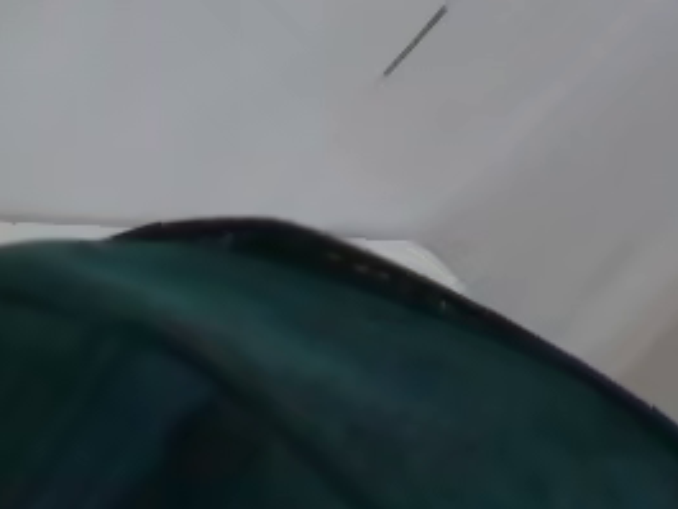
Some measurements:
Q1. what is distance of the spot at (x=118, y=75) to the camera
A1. Approximately 58.6 cm.

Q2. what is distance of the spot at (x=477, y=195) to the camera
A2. Approximately 94.8 cm.

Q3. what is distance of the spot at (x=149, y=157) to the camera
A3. Approximately 65.3 cm.

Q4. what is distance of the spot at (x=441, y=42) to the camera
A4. Approximately 73.5 cm.

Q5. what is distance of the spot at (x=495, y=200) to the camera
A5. Approximately 97.7 cm.

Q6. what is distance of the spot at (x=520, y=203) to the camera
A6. Approximately 101.3 cm.

